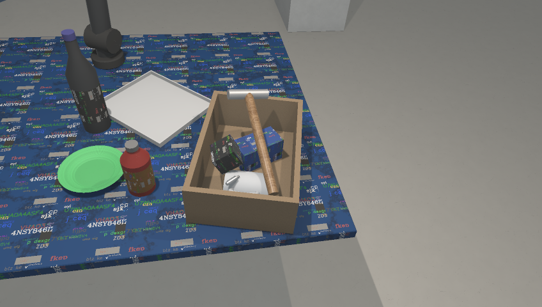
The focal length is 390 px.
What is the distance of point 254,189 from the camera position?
3.041ft

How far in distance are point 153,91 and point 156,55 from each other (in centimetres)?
22.8

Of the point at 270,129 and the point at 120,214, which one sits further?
the point at 270,129

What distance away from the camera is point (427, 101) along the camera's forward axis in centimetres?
261.7

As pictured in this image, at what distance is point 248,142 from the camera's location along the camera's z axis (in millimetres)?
1040

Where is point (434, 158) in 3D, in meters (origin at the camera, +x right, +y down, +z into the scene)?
(0.940, 0.028, 2.220)

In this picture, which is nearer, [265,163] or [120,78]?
[265,163]

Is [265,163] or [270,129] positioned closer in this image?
[265,163]

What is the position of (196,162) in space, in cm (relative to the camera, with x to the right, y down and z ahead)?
(-17.6, 2.2, 91.3)

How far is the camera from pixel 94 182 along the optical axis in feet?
3.271

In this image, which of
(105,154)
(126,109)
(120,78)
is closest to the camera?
(105,154)

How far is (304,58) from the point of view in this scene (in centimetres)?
290.1

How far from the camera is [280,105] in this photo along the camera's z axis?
1123mm

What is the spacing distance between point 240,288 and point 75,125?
2.949 feet

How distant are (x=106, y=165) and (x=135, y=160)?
7.33 inches

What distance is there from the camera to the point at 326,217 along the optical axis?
3.194 ft

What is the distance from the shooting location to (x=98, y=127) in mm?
1119

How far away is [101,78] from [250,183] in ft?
2.432

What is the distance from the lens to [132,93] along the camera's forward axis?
127.3cm

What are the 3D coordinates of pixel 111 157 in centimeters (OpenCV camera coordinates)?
(-43.6, 1.1, 105.5)

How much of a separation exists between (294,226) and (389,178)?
4.292 feet

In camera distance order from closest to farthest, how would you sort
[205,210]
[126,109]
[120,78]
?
[205,210] < [126,109] < [120,78]

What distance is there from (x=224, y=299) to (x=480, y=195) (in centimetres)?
143.7
